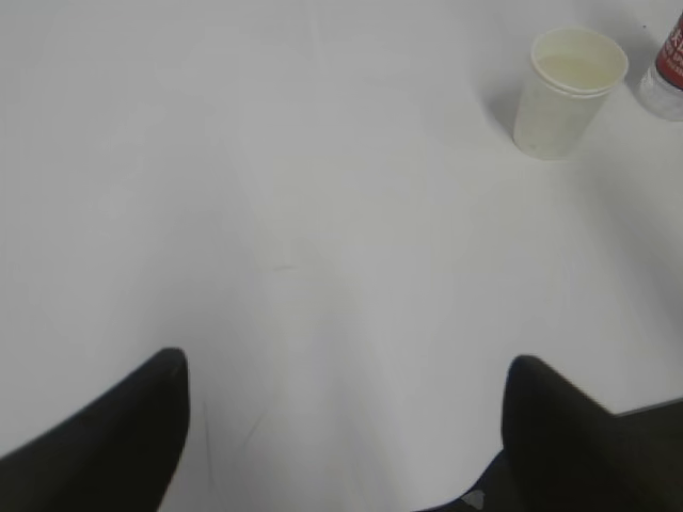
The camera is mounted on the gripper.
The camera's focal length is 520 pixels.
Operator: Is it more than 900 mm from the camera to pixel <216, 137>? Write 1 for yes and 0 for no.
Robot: 0
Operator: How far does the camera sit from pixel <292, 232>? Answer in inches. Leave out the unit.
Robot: 16.4
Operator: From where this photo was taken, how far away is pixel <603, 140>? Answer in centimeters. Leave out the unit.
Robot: 45.9
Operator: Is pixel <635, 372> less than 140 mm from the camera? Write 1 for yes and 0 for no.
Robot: 0
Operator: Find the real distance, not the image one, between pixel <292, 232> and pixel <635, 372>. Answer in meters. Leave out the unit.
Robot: 0.259
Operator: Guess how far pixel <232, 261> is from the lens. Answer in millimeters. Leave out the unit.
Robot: 402
